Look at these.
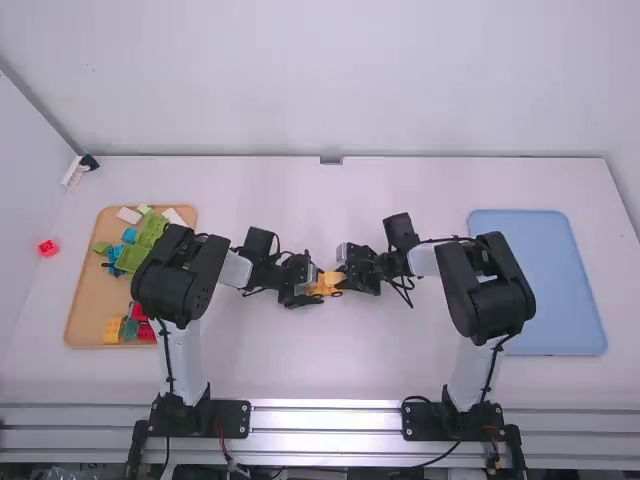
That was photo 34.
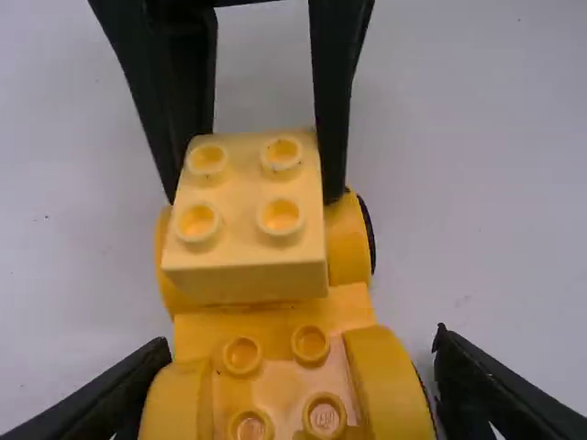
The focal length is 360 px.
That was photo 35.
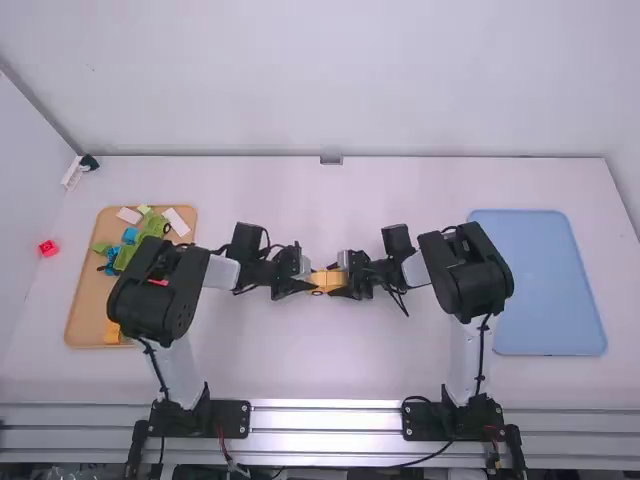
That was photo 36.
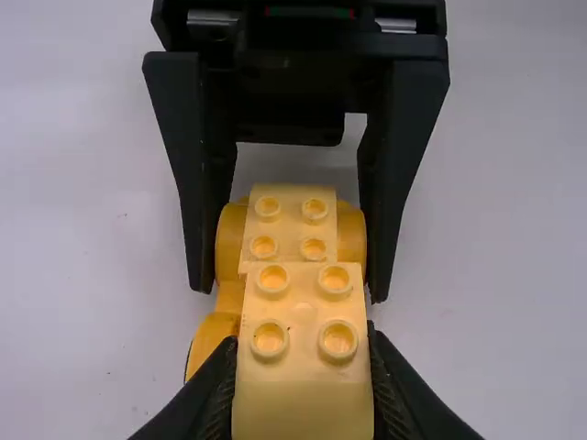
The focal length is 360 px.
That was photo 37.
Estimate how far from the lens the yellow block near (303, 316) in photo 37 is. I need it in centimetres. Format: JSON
{"estimate_cm": 9.2}
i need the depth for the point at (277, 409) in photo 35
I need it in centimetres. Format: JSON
{"estimate_cm": 7.4}
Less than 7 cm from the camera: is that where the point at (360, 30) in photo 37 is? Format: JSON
{"estimate": false}
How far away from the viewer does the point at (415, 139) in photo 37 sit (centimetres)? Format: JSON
{"estimate_cm": 11.4}
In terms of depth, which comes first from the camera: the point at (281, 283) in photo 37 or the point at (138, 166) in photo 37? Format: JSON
{"estimate": "point at (281, 283) in photo 37"}
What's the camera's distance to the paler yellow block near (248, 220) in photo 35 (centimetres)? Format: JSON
{"estimate_cm": 7.4}
